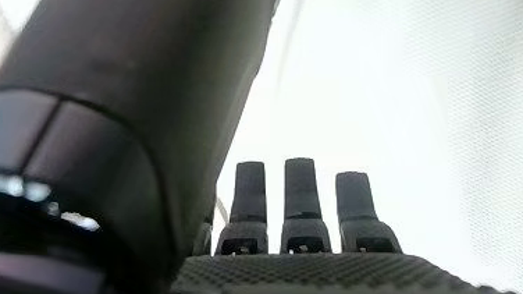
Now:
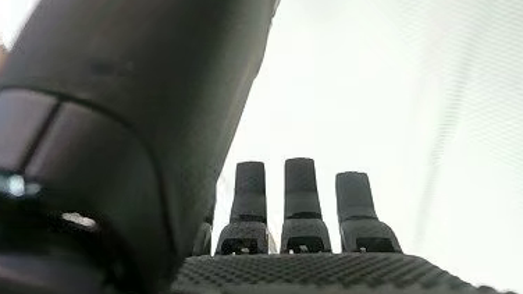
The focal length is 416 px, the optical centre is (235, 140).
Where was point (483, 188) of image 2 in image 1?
[318, 96]
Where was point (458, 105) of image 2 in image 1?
[306, 27]
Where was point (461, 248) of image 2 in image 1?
[303, 144]
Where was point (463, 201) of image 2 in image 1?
[306, 106]
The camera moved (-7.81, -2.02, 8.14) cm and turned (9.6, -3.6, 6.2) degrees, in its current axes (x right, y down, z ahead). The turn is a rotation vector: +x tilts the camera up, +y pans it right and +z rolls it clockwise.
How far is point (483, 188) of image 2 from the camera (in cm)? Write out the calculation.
Same point in image 1: (318, 96)
Lens distortion: small
Corrected for the turn = (318, 96) rotated by (-9.6, 3.6, -6.2) degrees = (344, 155)
Parallax in x = 344 - 483 = -139 px
Pixels from centre = 344 - 235 = 109 px
Depth = (focal length * move right - pixels from centre * move ahead) / parallax = (416 * (-7.81) - 109 * 8.14) / (-139) = (-3248.96 - 887.26) / (-139) = -4136.22 / (-139) = 29.8 cm
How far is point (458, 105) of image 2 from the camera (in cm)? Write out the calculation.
Same point in image 1: (306, 27)
Lens distortion: small
Corrected for the turn = (306, 27) rotated by (-9.6, 3.6, -6.2) degrees = (322, 90)
Parallax in x = 322 - 458 = -136 px
Pixels from centre = 322 - 235 = 87 px
Depth = (focal length * move right - pixels from centre * move ahead) / parallax = (416 * (-7.81) - 87 * 8.14) / (-136) = (-3248.96 - 708.18) / (-136) = -3957.14 / (-136) = 29.1 cm
